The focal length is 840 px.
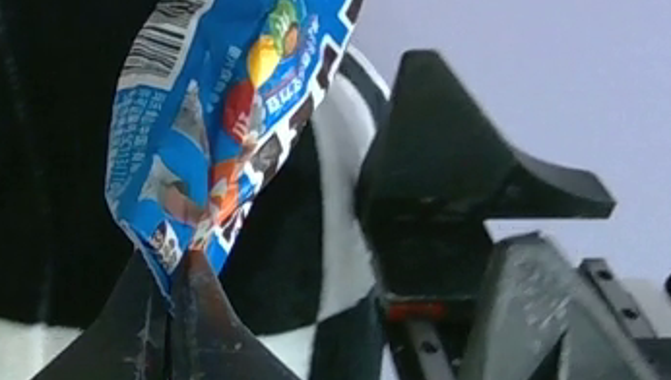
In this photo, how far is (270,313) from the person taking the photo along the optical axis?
1.035 feet

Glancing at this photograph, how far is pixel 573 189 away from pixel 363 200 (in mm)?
82

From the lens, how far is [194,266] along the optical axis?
12.8 centimetres

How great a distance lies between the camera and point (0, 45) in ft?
0.86

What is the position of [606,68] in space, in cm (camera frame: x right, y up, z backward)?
(26.0, 12.1, -88.8)

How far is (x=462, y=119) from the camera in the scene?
31.2 centimetres

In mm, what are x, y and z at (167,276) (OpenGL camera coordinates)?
(-25, -13, -123)

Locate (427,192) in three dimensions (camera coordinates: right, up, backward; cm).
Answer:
(3.3, -0.1, -33.3)

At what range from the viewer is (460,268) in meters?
0.33

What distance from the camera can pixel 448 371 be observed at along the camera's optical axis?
294 mm

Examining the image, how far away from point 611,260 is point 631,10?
24.7 cm

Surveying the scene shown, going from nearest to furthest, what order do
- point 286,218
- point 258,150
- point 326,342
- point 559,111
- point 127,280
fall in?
point 127,280 → point 258,150 → point 286,218 → point 326,342 → point 559,111

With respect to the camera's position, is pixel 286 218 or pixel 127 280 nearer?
pixel 127 280

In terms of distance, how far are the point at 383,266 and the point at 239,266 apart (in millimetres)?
54

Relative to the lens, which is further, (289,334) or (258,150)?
(289,334)

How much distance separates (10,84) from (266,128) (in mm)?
162

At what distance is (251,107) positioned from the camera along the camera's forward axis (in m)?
0.14

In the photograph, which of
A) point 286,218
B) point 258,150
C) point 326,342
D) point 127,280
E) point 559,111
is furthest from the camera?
point 559,111

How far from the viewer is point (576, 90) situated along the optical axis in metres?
0.89

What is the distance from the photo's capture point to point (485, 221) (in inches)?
13.79

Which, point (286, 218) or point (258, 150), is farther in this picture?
point (286, 218)

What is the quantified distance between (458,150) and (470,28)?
0.59 m

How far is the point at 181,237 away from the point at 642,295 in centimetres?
25.6
